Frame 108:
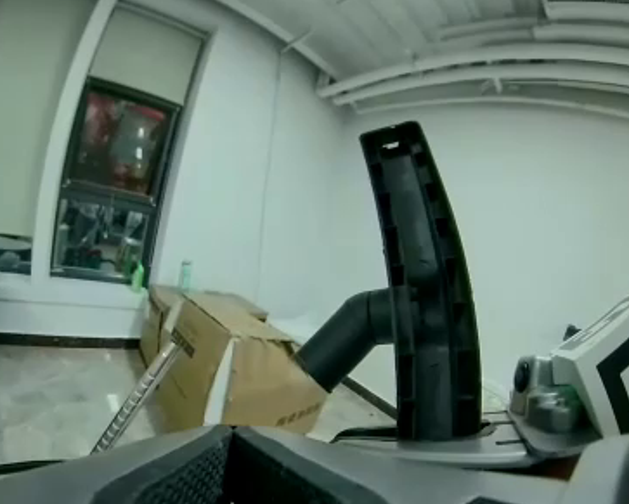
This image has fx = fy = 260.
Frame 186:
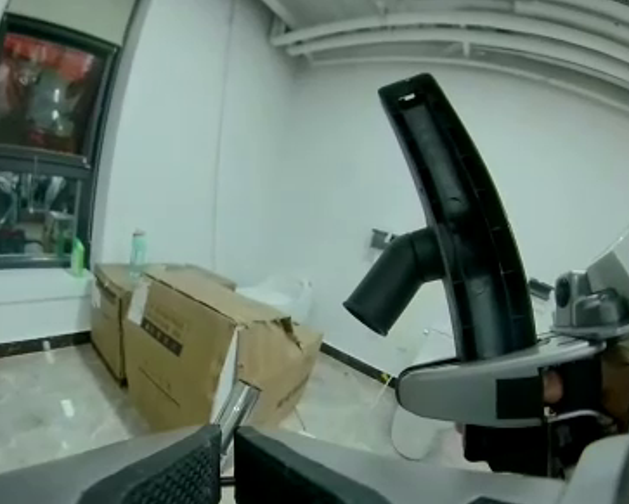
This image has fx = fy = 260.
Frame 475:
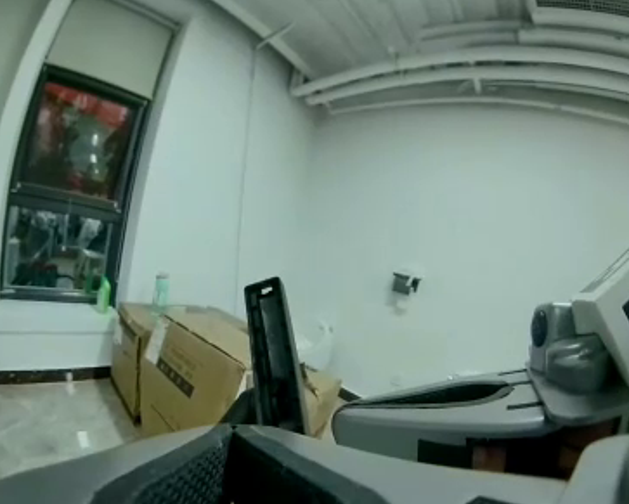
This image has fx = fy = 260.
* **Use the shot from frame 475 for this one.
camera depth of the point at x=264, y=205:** 7 feet.
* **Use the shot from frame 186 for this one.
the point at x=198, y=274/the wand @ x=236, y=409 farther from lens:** The point at x=198, y=274.
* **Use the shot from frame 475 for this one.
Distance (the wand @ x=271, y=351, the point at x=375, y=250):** 7 feet.
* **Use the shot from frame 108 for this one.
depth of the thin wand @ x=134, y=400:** 1 foot.
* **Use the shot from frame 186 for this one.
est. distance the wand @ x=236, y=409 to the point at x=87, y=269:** 5 feet.
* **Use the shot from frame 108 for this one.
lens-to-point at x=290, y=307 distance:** 8 feet.
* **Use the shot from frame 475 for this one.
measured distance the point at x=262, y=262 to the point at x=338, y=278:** 2 feet.
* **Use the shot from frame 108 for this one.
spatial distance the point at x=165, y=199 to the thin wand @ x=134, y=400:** 6 feet.
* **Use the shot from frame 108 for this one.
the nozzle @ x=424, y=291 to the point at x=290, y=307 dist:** 8 feet.
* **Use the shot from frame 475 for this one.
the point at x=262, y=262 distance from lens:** 7 feet.
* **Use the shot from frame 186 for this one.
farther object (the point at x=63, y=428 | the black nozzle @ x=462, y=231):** The point at x=63, y=428.
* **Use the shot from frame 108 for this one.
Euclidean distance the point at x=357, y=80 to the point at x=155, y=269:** 8 feet.
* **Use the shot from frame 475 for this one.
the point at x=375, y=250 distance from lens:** 7 feet.
